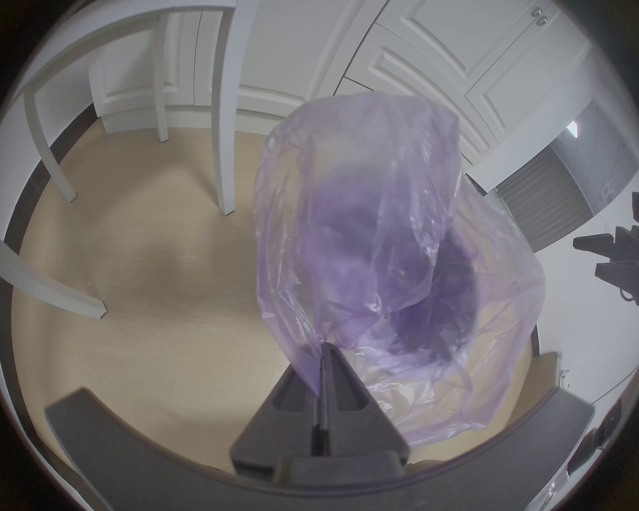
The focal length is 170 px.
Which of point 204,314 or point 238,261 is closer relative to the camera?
point 204,314

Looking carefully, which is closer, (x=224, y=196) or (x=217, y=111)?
(x=217, y=111)

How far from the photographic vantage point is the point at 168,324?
0.723ft

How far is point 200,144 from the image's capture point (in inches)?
15.46

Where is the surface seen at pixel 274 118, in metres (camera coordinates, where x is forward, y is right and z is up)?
(0.451, -0.144, 0.439)

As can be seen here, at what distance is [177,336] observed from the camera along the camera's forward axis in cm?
21.9

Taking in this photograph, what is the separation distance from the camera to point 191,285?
0.262m

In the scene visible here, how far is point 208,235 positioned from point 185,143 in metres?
0.349

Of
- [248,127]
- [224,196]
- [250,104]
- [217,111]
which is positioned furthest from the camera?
[248,127]

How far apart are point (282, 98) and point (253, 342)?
61.8 cm

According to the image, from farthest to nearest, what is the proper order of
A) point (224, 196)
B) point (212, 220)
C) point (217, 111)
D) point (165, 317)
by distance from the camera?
point (212, 220) → point (224, 196) → point (165, 317) → point (217, 111)

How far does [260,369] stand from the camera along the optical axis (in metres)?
0.251

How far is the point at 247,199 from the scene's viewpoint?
0.377 metres

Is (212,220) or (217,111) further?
(212,220)

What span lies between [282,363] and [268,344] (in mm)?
41

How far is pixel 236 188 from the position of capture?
378 mm

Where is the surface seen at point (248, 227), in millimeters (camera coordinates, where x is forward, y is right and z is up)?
(350, -152, 61)

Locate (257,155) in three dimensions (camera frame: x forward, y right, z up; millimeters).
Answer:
(453, -185, 299)

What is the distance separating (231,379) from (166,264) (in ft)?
0.774

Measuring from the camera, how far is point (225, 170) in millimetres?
243

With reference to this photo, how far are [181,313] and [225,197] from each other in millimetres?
224

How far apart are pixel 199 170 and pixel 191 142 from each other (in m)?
0.141

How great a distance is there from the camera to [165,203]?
294mm
